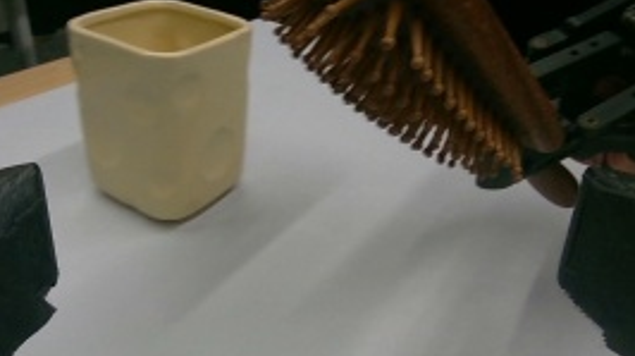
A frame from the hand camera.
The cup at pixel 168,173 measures 9.5 cm across.
